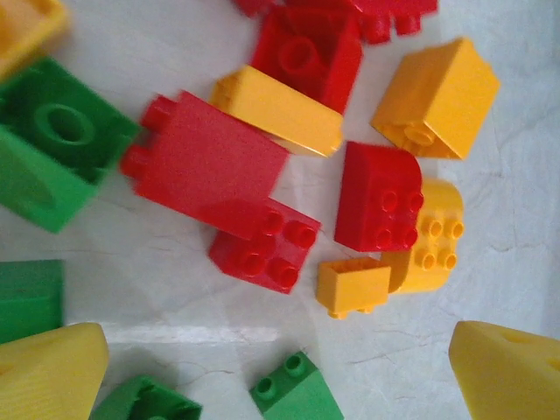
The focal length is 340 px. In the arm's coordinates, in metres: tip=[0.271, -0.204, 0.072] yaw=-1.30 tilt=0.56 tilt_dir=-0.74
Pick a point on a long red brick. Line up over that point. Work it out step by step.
Long red brick: pixel (206, 162)
Where the gripper would land: (213, 278)
Offset right in the image ≈ -0.012 m
Offset up in the image ≈ 0.048 m
Image right, in the arm's axes = (cos(yaw), sin(yaw)) = (cos(-1.30), sin(-1.30)) = (0.267, -0.964)
Image up, in the arm's axes = (-sin(yaw), cos(yaw)) = (0.964, 0.267)
Move = offset right * image right + offset up * image up = -0.012 * (0.267, -0.964) + 0.048 * (0.964, 0.267) = (0.043, 0.024) m
New position = tip + move = (0.271, -0.204) + (0.043, 0.024) = (0.314, -0.180) m
Distance to move = sqrt(0.043^2 + 0.024^2) = 0.049 m
Already lined up (within 0.02 m)? 0.049 >= 0.02, so no
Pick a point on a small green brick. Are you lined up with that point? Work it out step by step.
Small green brick: pixel (293, 398)
Where the gripper would land: (213, 278)
Offset right in the image ≈ 0.029 m
Offset up in the image ≈ -0.057 m
Image right, in the arm's axes = (cos(yaw), sin(yaw)) = (cos(-1.30), sin(-1.30)) = (0.267, -0.964)
Image up, in the arm's axes = (-sin(yaw), cos(yaw)) = (0.964, 0.267)
Move = offset right * image right + offset up * image up = 0.029 * (0.267, -0.964) + (-0.057) * (0.964, 0.267) = (-0.047, -0.043) m
New position = tip + move = (0.271, -0.204) + (-0.047, -0.043) = (0.224, -0.247) m
Distance to move = sqrt((-0.047)^2 + (-0.043)^2) = 0.064 m
Lined up (within 0.02 m)? 0.064 >= 0.02, so no
